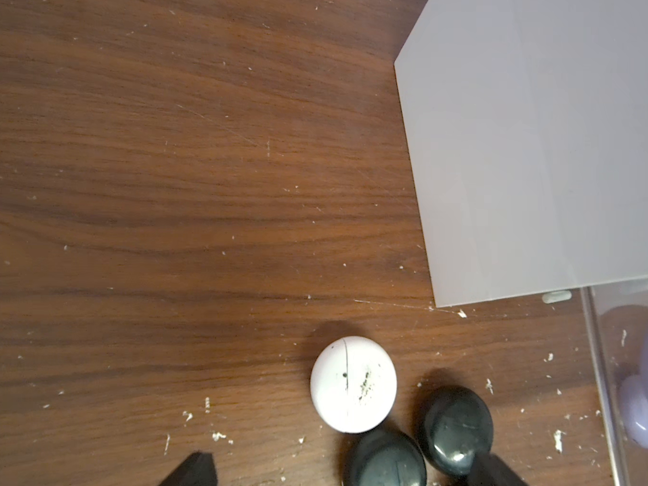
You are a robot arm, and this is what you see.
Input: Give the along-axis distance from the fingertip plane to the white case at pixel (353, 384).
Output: 2.6 inches
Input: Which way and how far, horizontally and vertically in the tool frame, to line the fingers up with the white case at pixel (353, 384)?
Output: right: 0.3 inches, then down: 1.6 inches
